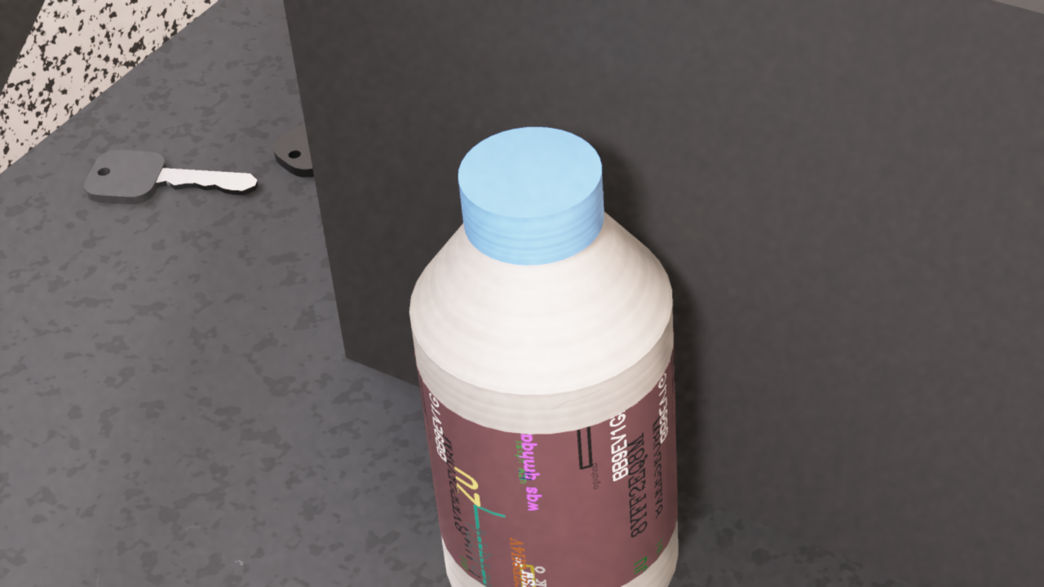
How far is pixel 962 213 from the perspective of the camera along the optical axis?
1.339 ft

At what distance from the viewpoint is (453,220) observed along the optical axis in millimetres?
498

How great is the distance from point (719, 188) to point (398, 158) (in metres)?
0.091

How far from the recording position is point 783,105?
1.365 feet

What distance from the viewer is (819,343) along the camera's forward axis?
45.4 centimetres

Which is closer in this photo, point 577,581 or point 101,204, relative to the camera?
point 577,581

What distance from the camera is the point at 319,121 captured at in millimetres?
502

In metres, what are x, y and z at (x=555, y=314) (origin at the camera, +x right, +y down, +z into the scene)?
(0.007, 0.004, 0.425)

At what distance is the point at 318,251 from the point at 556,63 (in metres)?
0.169

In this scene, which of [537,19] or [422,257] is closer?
[537,19]

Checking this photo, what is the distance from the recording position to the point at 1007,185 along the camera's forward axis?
15.65 inches

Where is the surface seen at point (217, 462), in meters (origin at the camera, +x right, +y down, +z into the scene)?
(-0.080, 0.045, 0.534)

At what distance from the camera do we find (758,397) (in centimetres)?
47.7

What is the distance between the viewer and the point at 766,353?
466 mm

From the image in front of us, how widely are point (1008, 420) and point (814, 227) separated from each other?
0.059 m

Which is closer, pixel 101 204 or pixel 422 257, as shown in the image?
pixel 422 257

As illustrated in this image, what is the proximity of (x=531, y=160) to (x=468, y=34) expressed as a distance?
1.69 inches
